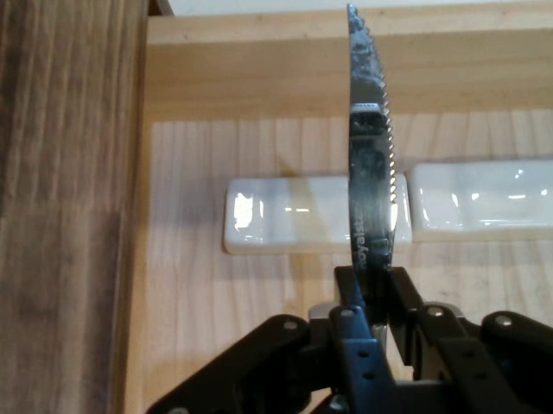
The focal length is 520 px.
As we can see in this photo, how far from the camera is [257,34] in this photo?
24.5 centimetres

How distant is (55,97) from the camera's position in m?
0.222

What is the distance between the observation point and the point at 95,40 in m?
0.228

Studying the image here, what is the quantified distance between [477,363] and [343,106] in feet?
0.743

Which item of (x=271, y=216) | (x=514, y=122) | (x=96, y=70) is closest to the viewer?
(x=96, y=70)

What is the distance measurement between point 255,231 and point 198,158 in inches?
2.70

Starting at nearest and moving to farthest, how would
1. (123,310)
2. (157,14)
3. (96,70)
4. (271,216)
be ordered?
(123,310), (96,70), (157,14), (271,216)

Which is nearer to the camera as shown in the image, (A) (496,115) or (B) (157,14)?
(B) (157,14)

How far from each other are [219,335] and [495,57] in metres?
0.209

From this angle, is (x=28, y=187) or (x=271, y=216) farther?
(x=271, y=216)

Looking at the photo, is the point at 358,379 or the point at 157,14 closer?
the point at 358,379

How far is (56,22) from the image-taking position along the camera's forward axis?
231mm

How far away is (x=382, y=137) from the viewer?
0.552 ft

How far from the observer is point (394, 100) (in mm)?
306

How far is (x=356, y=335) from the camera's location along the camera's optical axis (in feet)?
0.405

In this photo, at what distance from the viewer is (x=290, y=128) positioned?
1.076ft

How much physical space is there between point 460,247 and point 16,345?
0.755 feet

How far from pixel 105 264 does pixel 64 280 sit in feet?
0.054

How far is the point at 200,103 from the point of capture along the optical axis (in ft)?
1.007

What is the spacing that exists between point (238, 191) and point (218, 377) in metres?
0.190

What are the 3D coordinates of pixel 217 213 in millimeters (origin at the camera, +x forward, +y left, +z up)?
(319, 37, -4)

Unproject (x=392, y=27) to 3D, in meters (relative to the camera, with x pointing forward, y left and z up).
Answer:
(0.242, -0.053, 0.083)

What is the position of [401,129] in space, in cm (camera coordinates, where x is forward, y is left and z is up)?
(32.3, -7.7, 4.7)
